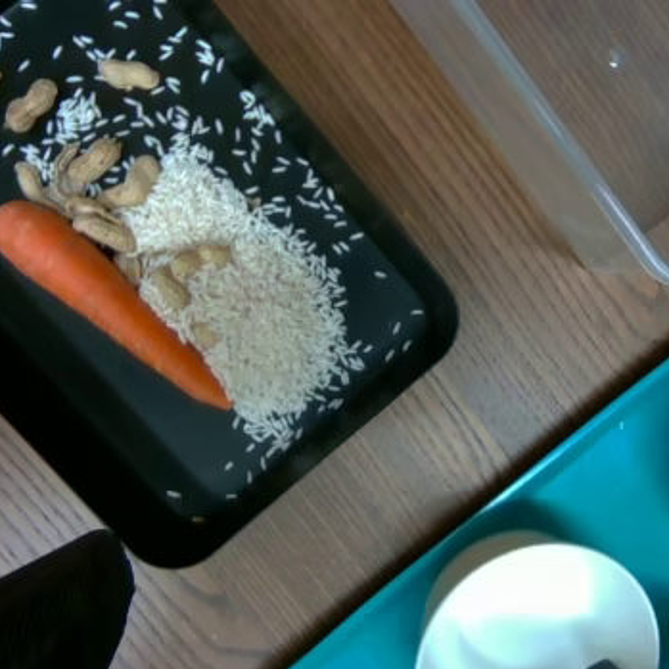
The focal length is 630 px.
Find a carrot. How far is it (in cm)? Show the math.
Location: (52, 255)
Endpoints: (0, 207), (223, 407)
Size in pixels = √((223 − 0)² + (407 − 207)²) = 300 px
Actual size ≈ 13.2 cm
Depth = focal length × actual size / size in pixels = 630 × 13.2 / 300 = 27.7 cm
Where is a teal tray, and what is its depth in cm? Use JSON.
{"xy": [602, 497], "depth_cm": 33.6}
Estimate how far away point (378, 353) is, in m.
0.320
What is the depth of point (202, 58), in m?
0.304
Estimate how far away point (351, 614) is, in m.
0.317
